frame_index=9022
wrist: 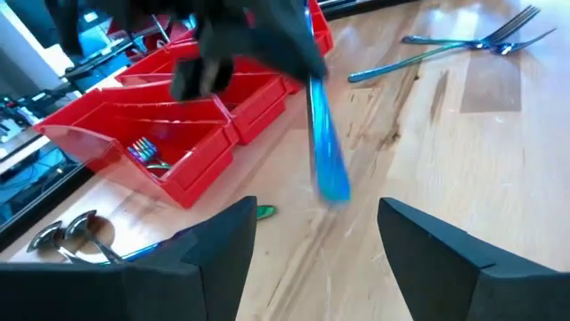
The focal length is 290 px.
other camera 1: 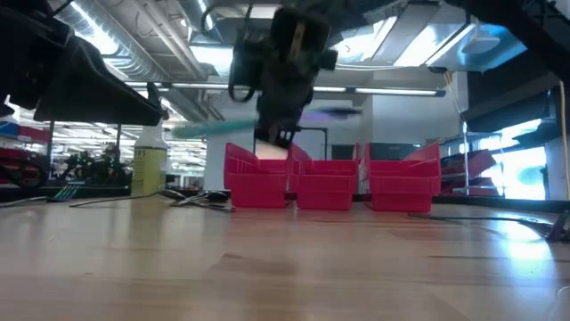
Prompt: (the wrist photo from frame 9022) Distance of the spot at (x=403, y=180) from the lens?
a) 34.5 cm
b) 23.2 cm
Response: b

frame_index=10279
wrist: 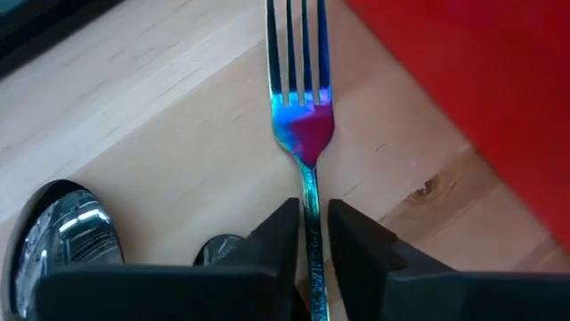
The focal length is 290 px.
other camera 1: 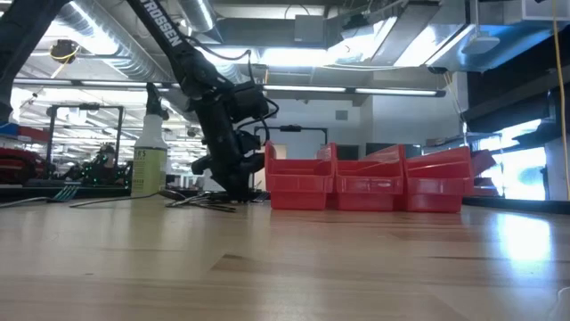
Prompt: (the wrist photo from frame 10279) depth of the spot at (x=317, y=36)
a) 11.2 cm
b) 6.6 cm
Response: a

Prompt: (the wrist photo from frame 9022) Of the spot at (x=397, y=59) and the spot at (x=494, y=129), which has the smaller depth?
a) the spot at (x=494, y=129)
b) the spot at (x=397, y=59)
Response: a

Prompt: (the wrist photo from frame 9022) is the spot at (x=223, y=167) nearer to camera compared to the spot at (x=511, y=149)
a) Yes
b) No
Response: b

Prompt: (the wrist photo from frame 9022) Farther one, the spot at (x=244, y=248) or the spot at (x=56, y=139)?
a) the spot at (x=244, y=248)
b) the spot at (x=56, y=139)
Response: b

